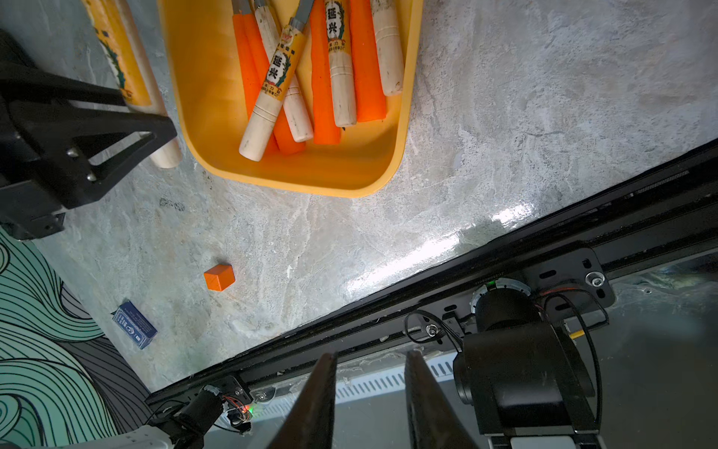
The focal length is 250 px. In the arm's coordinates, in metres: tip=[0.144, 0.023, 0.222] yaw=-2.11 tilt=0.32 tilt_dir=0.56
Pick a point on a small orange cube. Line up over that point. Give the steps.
Small orange cube: pixel (220, 275)
Spot straight below the gripper: (421, 208)
Gap right in the image ~ -0.303 m
Gap up in the image ~ -0.124 m
Image right, in the arm's axes = (cos(yaw), sin(yaw)) = (cos(-2.11), sin(-2.11)) = (-0.513, -0.858)
Image up, in the arm's axes = (-sin(yaw), cos(yaw)) = (0.858, -0.513)
Move = gap right * image right + gap up * image up = -0.303 * (-0.513, -0.858) + (-0.124) * (0.858, -0.513) = (0.049, 0.324) m
Goal = tip + move = (0.144, 0.023) + (0.049, 0.324) = (0.193, 0.347) m
Distance to move = sqrt(0.049**2 + 0.324**2) = 0.328 m
Lined up before the move (within 0.02 m)? 0.328 >= 0.02, so no
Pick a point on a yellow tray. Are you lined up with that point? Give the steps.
Yellow tray: pixel (350, 169)
Spot straight below the gripper: (421, 208)
Gap right in the image ~ -0.079 m
Gap up in the image ~ 0.042 m
Image right, in the arm's axes = (cos(yaw), sin(yaw)) = (cos(-2.11), sin(-2.11)) = (-0.513, -0.858)
Image up, in the arm's axes = (-sin(yaw), cos(yaw)) = (0.858, -0.513)
Move = gap right * image right + gap up * image up = -0.079 * (-0.513, -0.858) + 0.042 * (0.858, -0.513) = (0.077, 0.046) m
Goal = tip + move = (0.144, 0.023) + (0.077, 0.046) = (0.221, 0.069) m
Distance to move = sqrt(0.077**2 + 0.046**2) = 0.090 m
Lined up (within 0.02 m)? 0.090 >= 0.02, so no
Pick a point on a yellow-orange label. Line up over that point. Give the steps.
Yellow-orange label: pixel (285, 58)
Spot straight below the gripper: (421, 208)
Gap right in the image ~ -0.139 m
Gap up in the image ~ 0.142 m
Image right, in the arm's axes = (cos(yaw), sin(yaw)) = (cos(-2.11), sin(-2.11)) = (-0.513, -0.858)
Image up, in the arm's axes = (-sin(yaw), cos(yaw)) = (0.858, -0.513)
Move = gap right * image right + gap up * image up = -0.139 * (-0.513, -0.858) + 0.142 * (0.858, -0.513) = (0.193, 0.046) m
Goal = tip + move = (0.144, 0.023) + (0.193, 0.046) = (0.337, 0.069) m
Distance to move = sqrt(0.193**2 + 0.046**2) = 0.198 m
Lined up before the move (within 0.02 m)? 0.198 >= 0.02, so no
